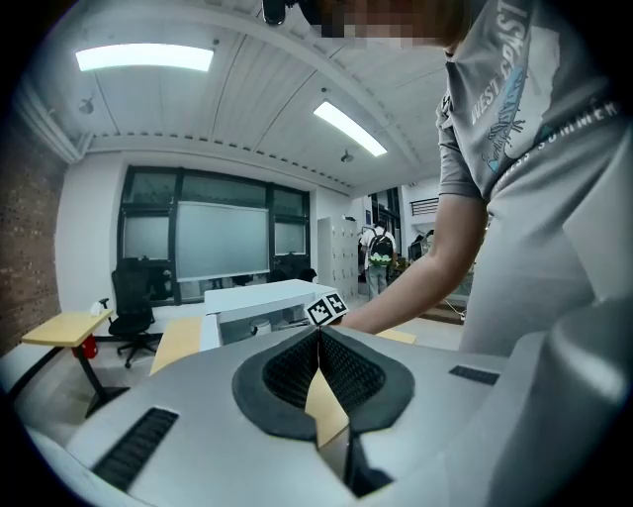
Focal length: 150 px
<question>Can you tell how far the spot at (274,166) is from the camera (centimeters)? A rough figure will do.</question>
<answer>262 cm.</answer>
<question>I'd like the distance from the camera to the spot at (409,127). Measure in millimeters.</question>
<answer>1794 mm.</answer>
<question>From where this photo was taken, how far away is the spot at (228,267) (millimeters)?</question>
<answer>2458 mm.</answer>
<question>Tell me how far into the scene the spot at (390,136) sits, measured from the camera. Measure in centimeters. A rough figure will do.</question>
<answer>208 cm.</answer>
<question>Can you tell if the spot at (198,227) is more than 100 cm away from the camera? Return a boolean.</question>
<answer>True</answer>
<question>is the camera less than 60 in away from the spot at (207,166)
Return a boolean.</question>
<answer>False</answer>
